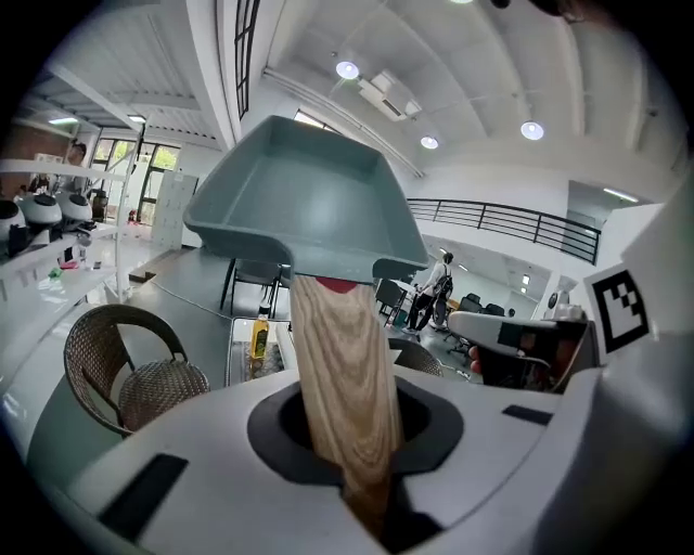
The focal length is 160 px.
Which of the small yellow bottle at (259, 338) or the spot at (427, 178) is the shorter distance from the camera?
the small yellow bottle at (259, 338)
From this vantage point, how far off is the spot at (236, 291)?
2.09 m
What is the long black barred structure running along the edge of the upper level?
It is a railing.
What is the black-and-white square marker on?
It is on the white curved surface at the right side of the view.
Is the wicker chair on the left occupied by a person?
No, it's empty.
